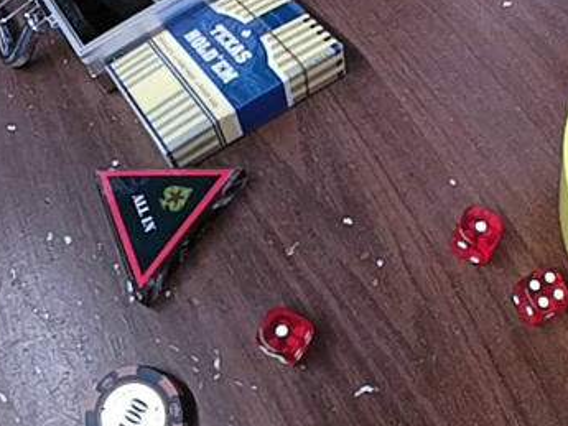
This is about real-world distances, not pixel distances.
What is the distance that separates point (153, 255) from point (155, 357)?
40mm

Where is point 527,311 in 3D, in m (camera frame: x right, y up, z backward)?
(0.089, -0.034, -0.188)

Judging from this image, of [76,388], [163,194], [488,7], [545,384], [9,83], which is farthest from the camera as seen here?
[9,83]

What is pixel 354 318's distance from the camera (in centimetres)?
20.5

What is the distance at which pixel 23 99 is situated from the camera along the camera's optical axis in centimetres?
27.8

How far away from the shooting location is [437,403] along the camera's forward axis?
0.614 feet

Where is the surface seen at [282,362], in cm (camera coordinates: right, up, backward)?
(0.0, -5.5, -20.1)

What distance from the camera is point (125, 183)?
0.761ft

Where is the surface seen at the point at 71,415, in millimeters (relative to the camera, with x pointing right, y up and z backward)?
(-84, -80, -200)

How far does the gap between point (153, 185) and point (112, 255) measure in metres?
0.035

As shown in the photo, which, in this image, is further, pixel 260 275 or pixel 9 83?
pixel 9 83

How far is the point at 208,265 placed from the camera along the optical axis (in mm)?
221

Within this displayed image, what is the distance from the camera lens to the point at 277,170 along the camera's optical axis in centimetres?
23.6

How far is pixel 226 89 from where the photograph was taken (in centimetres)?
23.3

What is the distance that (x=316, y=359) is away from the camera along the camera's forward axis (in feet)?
0.656

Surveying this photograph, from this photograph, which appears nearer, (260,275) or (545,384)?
(545,384)

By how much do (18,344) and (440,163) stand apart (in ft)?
0.640

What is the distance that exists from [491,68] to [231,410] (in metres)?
0.191

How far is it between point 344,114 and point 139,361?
13.6 cm

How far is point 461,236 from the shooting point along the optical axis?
0.657 ft

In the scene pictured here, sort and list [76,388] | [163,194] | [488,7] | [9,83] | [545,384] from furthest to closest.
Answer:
[9,83] → [488,7] → [163,194] → [76,388] → [545,384]

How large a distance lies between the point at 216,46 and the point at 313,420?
16.4 centimetres

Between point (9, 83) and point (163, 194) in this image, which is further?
point (9, 83)
